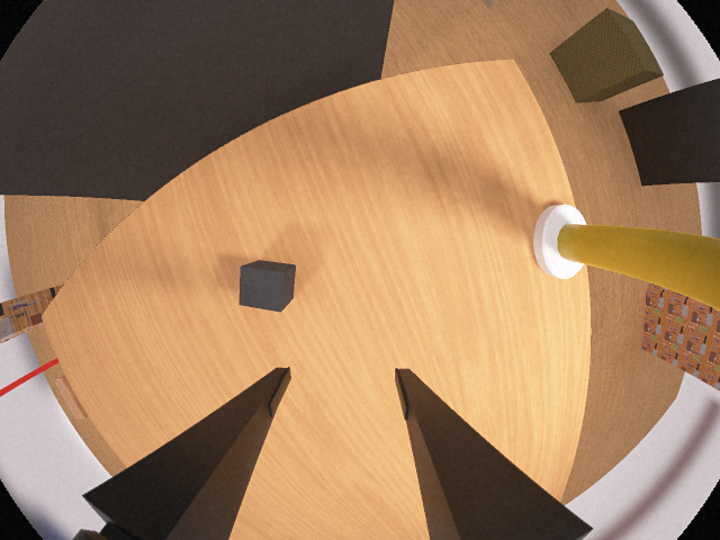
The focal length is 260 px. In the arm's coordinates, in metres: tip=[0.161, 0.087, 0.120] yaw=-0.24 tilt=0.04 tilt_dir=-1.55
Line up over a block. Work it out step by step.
Block: pixel (267, 285)
Spot straight below the gripper: (349, 303)
Gap right in the picture ≈ -0.069 m
Gap up in the picture ≈ 0.030 m
Picture right, in the arm's axes = (cos(yaw), sin(yaw)) = (cos(-0.24), sin(-0.24)) = (0.971, -0.238)
Picture up, in the arm's axes = (-sin(yaw), cos(yaw)) = (0.238, 0.971)
Move = gap right × picture right + gap up × picture up = -0.069 × (0.971, -0.238) + 0.030 × (0.238, 0.971) = (-0.060, 0.046) m
New position = tip + move = (0.161, 0.087) + (-0.060, 0.046) = (0.101, 0.133) m
Distance to move = √((-0.060)² + 0.046²) = 0.076 m
Lined up already (within 0.02 m)? 0.076 ≥ 0.02, so no
